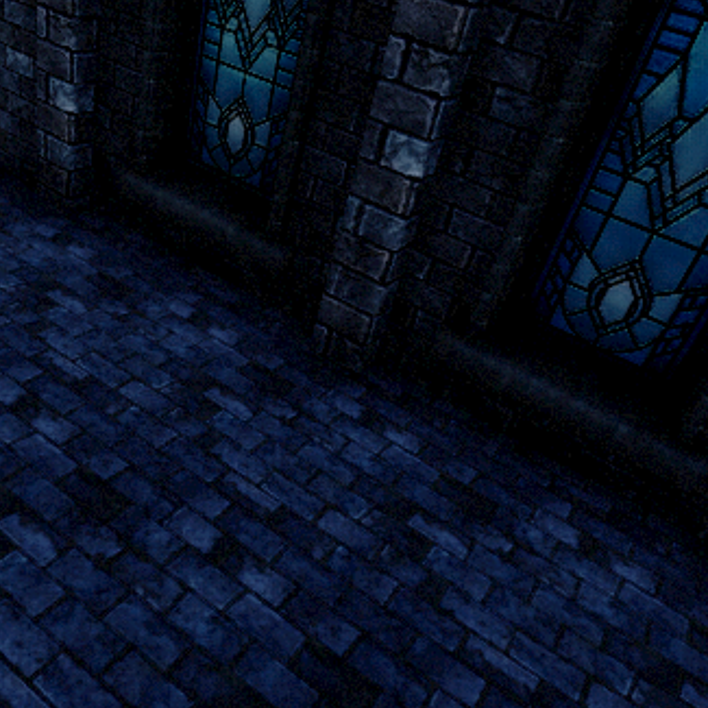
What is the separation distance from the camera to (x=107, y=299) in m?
4.97

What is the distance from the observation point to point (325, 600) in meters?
3.36

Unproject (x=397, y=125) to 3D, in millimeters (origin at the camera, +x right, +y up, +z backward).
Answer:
(237, 1349, -4117)

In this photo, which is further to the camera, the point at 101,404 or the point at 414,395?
the point at 414,395

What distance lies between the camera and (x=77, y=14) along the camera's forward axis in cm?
505

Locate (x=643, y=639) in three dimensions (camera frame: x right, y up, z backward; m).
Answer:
(1.45, -1.45, -3.69)

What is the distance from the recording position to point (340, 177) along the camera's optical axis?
4746 millimetres

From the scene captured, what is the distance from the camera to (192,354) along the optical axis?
185 inches

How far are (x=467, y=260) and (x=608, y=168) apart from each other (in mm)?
961

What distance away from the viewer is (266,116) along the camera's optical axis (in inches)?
202

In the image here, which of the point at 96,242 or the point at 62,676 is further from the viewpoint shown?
the point at 96,242

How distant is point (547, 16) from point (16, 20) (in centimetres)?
422

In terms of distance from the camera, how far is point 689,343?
4.29 metres

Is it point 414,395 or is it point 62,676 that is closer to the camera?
point 62,676

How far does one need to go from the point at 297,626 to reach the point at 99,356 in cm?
223

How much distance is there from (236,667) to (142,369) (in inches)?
83.1

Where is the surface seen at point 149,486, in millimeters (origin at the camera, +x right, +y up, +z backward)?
(-1103, -704, -3637)

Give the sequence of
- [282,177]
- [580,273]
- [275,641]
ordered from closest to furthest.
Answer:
[275,641] < [580,273] < [282,177]

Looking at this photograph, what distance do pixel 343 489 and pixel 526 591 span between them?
43.4 inches

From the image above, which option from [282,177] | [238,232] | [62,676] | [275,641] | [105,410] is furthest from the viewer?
[238,232]

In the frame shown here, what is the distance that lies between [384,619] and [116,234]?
4011mm

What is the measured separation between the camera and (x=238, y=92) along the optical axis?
204 inches

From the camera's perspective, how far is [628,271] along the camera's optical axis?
4302mm
